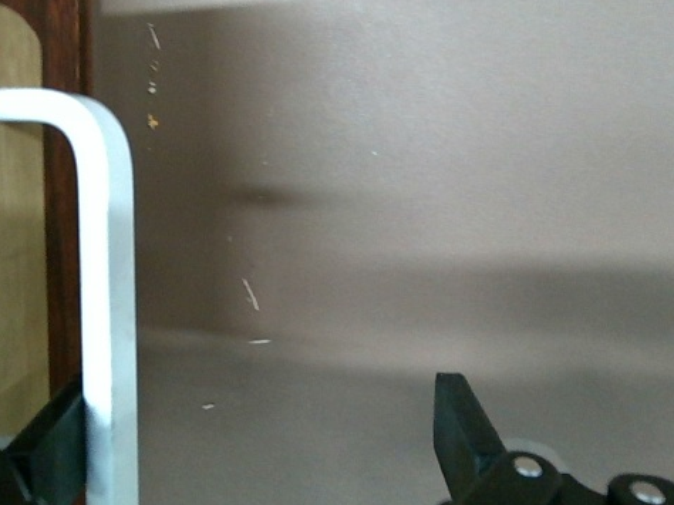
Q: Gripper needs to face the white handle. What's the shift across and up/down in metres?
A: left by 0.038m, then up by 0.074m
